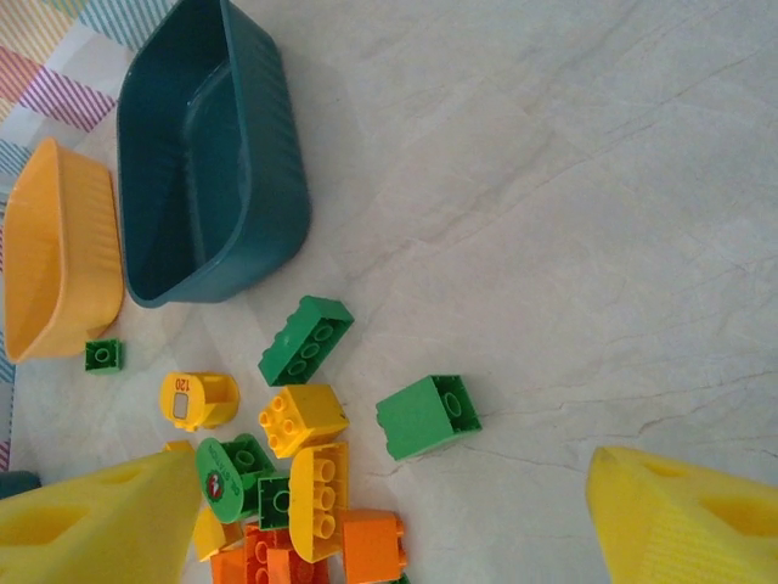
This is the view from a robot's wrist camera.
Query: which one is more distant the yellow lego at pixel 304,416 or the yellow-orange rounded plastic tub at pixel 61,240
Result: yellow-orange rounded plastic tub
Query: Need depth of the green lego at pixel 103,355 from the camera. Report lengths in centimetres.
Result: 49.2
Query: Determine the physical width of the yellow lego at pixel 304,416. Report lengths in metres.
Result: 0.048
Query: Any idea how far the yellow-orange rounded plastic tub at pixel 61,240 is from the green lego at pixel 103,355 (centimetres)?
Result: 12.3
